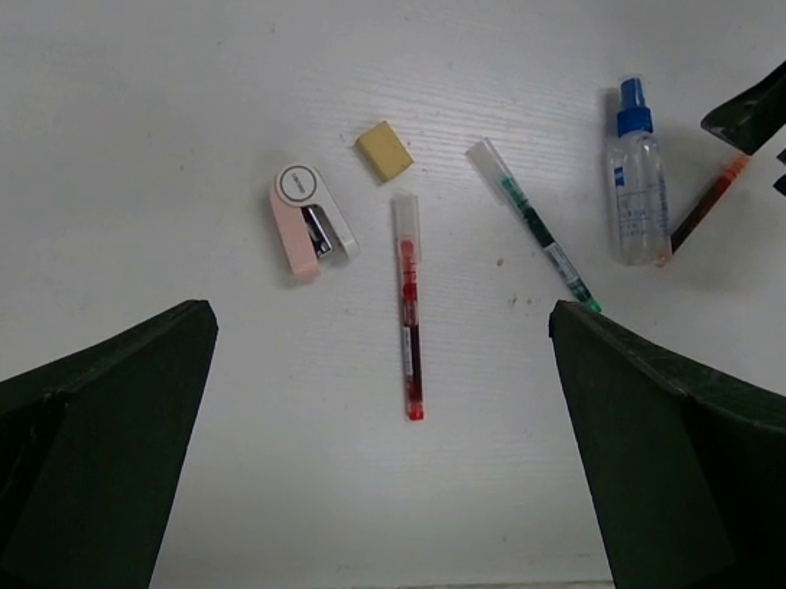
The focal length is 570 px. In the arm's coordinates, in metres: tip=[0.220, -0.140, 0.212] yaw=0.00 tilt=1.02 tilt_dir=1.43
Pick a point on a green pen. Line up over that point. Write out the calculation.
Green pen: at (481, 155)
Going straight down, the gripper lands at: (322, 313)
Error right in the image ~ 0.103 m
Error up in the image ~ 0.103 m
Image right, in the arm's axes = (cos(yaw), sin(yaw)) = (cos(0.00), sin(0.00)) = (1.000, 0.000)
Image up, in the arm's axes = (-sin(yaw), cos(yaw)) = (0.000, 1.000)
Move = error right * image right + error up * image up = 0.103 * (1.000, 0.000) + 0.103 * (0.000, 1.000) = (0.103, 0.103) m
New position = tip + move = (0.220, -0.140) + (0.103, 0.103) = (0.323, -0.037) m
Distance to move = sqrt(0.103**2 + 0.103**2) = 0.146 m
Lined up to begin with (within 0.02 m)? 0.146 >= 0.02, so no
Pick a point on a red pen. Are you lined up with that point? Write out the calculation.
Red pen: at (405, 205)
Going straight down, the gripper lands at: (322, 313)
Error right in the image ~ 0.051 m
Error up in the image ~ 0.068 m
Image right, in the arm's axes = (cos(yaw), sin(yaw)) = (cos(0.00), sin(0.00)) = (1.000, 0.000)
Image up, in the arm's axes = (-sin(yaw), cos(yaw)) = (0.000, 1.000)
Move = error right * image right + error up * image up = 0.051 * (1.000, 0.000) + 0.068 * (0.000, 1.000) = (0.051, 0.068) m
New position = tip + move = (0.220, -0.140) + (0.051, 0.068) = (0.271, -0.072) m
Distance to move = sqrt(0.051**2 + 0.068**2) = 0.085 m
Lined up (within 0.02 m)? 0.085 >= 0.02, so no
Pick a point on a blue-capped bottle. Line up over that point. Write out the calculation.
Blue-capped bottle: at (636, 166)
Going straight down, the gripper lands at: (322, 313)
Error right in the image ~ 0.206 m
Error up in the image ~ 0.096 m
Image right, in the arm's axes = (cos(yaw), sin(yaw)) = (cos(0.00), sin(0.00)) = (1.000, 0.000)
Image up, in the arm's axes = (-sin(yaw), cos(yaw)) = (0.000, 1.000)
Move = error right * image right + error up * image up = 0.206 * (1.000, 0.000) + 0.096 * (0.000, 1.000) = (0.206, 0.096) m
New position = tip + move = (0.220, -0.140) + (0.206, 0.096) = (0.426, -0.044) m
Distance to move = sqrt(0.206**2 + 0.096**2) = 0.227 m
Lined up to begin with (within 0.02 m)? 0.227 >= 0.02, so no
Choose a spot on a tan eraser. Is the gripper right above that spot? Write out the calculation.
Tan eraser: at (379, 145)
Going straight down, the gripper lands at: (322, 313)
Error right in the image ~ 0.032 m
Error up in the image ~ 0.103 m
Image right, in the arm's axes = (cos(yaw), sin(yaw)) = (cos(0.00), sin(0.00)) = (1.000, 0.000)
Image up, in the arm's axes = (-sin(yaw), cos(yaw)) = (0.000, 1.000)
Move = error right * image right + error up * image up = 0.032 * (1.000, 0.000) + 0.103 * (0.000, 1.000) = (0.032, 0.103) m
New position = tip + move = (0.220, -0.140) + (0.032, 0.103) = (0.252, -0.037) m
Distance to move = sqrt(0.032**2 + 0.103**2) = 0.108 m
Lined up (within 0.02 m)? 0.108 >= 0.02, so no
